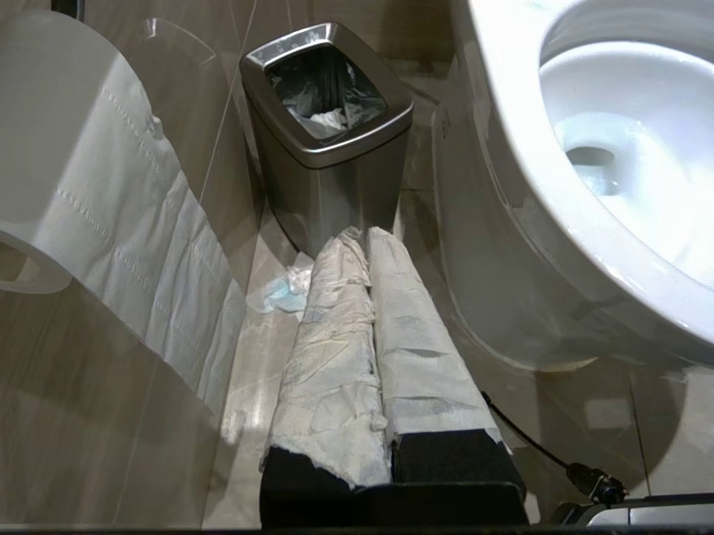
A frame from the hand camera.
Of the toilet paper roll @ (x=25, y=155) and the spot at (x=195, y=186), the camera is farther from the spot at (x=195, y=186).
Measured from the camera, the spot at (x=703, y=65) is 23.6 in away.
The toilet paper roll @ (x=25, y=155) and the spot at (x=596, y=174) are 27.2 in apart.
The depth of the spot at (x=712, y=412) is 30.0 in.
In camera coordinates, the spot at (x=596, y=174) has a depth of 27.1 in.
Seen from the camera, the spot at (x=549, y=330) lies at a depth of 27.9 in.
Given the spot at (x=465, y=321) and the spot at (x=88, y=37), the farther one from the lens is the spot at (x=465, y=321).
